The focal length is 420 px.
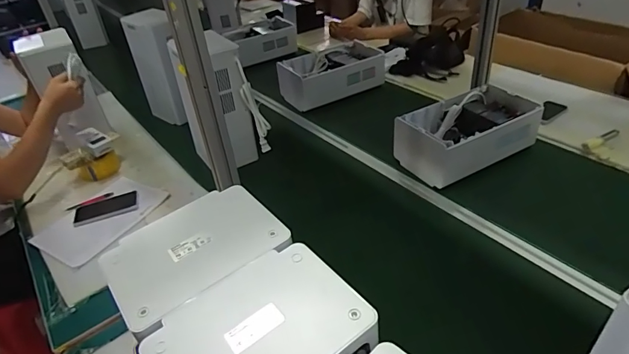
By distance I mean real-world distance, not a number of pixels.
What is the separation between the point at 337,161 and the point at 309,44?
1106mm

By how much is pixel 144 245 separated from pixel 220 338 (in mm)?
167

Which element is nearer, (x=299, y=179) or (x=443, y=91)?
(x=299, y=179)

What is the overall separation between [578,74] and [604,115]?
0.877 ft

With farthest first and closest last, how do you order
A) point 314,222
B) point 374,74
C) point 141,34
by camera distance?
point 374,74 → point 141,34 → point 314,222

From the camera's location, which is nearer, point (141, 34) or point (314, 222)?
point (314, 222)

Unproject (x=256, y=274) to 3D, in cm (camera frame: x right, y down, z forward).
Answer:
(-6.2, 10.4, 44.8)

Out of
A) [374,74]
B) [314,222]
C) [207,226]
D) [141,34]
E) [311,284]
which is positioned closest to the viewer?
[311,284]

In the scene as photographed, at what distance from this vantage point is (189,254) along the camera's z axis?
48.3 cm

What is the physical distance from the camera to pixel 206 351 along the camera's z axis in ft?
1.264

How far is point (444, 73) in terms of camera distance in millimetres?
1608

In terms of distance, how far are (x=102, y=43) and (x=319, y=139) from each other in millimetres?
1847

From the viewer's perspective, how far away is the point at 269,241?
0.482 metres

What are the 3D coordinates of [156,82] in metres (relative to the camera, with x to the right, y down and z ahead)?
(-0.546, -0.325, 1.451)

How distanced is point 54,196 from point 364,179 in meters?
0.887

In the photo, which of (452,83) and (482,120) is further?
(452,83)

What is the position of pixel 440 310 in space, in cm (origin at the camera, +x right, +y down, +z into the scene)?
(27.8, 29.7, 93.2)

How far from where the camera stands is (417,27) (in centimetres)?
202.5

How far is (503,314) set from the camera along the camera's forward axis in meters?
0.869

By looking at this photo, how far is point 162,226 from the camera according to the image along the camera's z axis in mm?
516

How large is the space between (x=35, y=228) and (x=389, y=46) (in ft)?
5.085

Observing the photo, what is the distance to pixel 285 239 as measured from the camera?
483 mm

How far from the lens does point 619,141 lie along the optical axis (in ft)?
3.795
